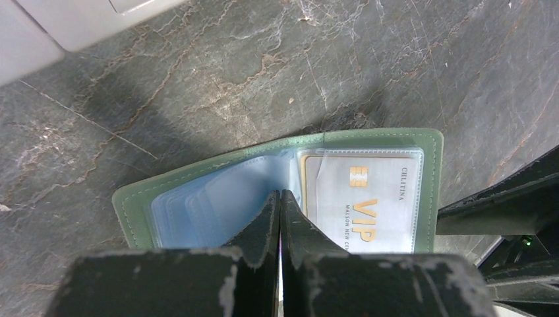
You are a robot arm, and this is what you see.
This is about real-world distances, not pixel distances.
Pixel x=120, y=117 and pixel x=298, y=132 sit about 8 cm from each other.
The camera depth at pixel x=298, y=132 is 15 cm.
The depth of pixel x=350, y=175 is 15 cm.
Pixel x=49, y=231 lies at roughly 11 cm from the camera.
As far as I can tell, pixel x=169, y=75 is 11 cm from the camera.
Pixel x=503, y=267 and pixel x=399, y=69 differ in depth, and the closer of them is pixel x=503, y=267.
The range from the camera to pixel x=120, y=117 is 11 cm.
